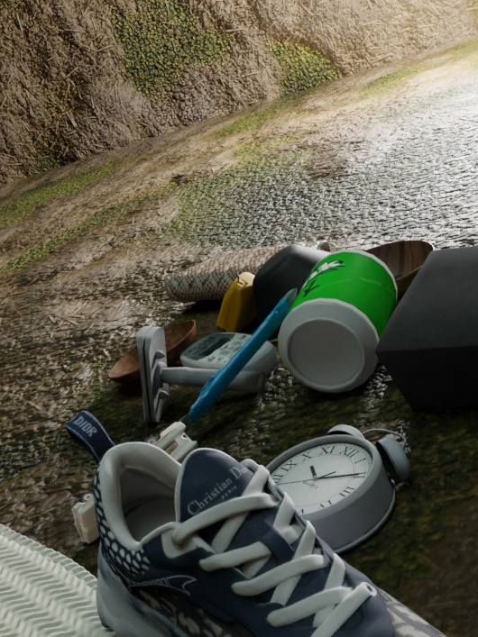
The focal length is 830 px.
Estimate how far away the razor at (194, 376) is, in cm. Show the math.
Edge pixels: (140, 373), (268, 374)
Physical size across the view ~ 11.8 cm
Apparent size = sqrt((268 - 140)**2 + (374 - 373)**2) = 128 px
Depth = focal length * physical size / apparent size = 830 * 11.8 / 128 = 76.5 cm
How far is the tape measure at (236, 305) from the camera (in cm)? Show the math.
Edge pixels: (248, 271), (232, 332)
Physical size across the view ~ 6.9 cm
Apparent size = sqrt((248 - 232)**2 + (332 - 271)**2) = 63 px
Depth = focal length * physical size / apparent size = 830 * 6.9 / 63 = 90.9 cm
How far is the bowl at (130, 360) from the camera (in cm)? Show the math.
Edge pixels: (109, 378), (196, 327)
Physical size across the view ~ 10.8 cm
Apparent size = sqrt((196 - 109)**2 + (378 - 327)**2) = 101 px
Depth = focal length * physical size / apparent size = 830 * 10.8 / 101 = 88.8 cm
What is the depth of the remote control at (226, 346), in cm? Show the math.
Edge pixels: (181, 354), (277, 360)
Physical size across the view ~ 9.6 cm
Apparent size = sqrt((277 - 181)**2 + (360 - 354)**2) = 96 px
Depth = focal length * physical size / apparent size = 830 * 9.6 / 96 = 83.0 cm
